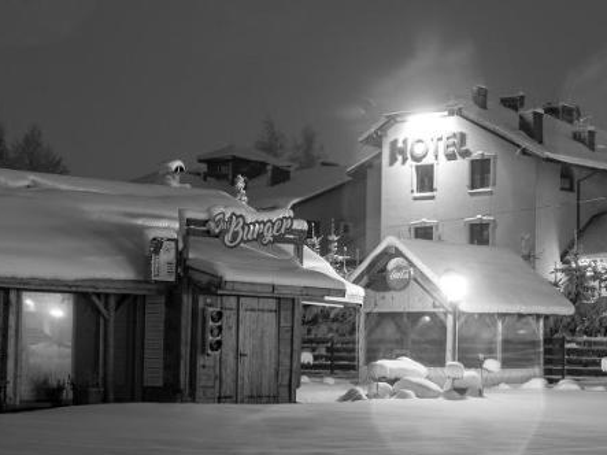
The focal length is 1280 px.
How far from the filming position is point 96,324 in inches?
906

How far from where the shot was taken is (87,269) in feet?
71.2

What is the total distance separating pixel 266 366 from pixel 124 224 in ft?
12.4

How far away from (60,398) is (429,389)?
305 inches

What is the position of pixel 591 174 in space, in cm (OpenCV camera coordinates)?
(1137, -208, 5036)

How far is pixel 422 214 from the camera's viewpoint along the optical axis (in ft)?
166

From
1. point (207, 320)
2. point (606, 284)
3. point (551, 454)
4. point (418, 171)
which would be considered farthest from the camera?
point (418, 171)

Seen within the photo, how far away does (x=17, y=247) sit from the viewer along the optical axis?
2127 centimetres

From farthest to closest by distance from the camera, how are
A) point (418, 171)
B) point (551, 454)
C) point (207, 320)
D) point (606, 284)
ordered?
point (418, 171), point (606, 284), point (207, 320), point (551, 454)

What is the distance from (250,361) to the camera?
23.2 m

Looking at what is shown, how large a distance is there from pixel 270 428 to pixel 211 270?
5.27 meters

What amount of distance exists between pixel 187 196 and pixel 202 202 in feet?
1.21

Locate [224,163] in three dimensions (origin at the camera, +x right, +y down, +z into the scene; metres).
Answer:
(-4.03, -3.24, 65.58)

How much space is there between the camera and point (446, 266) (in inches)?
1291

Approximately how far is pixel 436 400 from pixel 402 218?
25.8 meters

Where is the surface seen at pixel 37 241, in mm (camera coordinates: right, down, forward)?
(-4472, 246, 21798)

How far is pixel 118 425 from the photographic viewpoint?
1744 cm

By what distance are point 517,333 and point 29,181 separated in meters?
14.3

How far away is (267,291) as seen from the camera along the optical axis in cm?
2301

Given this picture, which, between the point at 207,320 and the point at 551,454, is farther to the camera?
the point at 207,320

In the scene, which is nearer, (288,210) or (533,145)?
(288,210)

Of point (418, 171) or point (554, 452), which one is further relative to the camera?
point (418, 171)

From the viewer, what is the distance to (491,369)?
3273 centimetres
